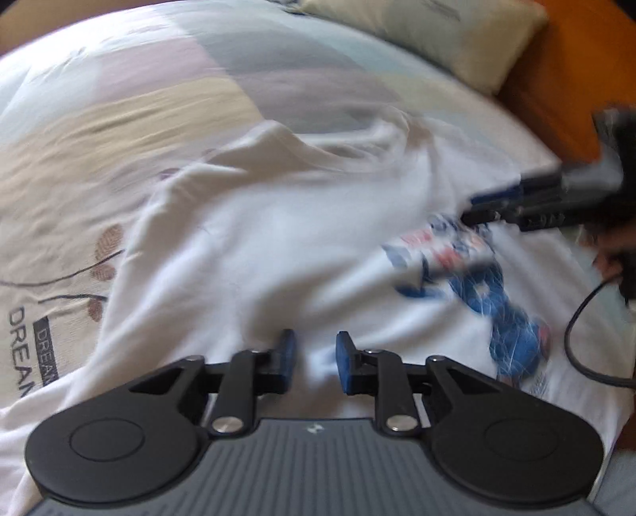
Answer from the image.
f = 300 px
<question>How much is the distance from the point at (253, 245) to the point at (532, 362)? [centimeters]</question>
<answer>23.4 cm</answer>
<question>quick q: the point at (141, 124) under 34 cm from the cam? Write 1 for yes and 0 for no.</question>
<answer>1</answer>
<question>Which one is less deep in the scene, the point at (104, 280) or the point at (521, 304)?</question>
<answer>The point at (104, 280)</answer>
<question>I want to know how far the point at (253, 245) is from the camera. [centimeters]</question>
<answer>17.9 cm</answer>
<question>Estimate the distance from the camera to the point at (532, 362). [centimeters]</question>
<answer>18.5 cm</answer>
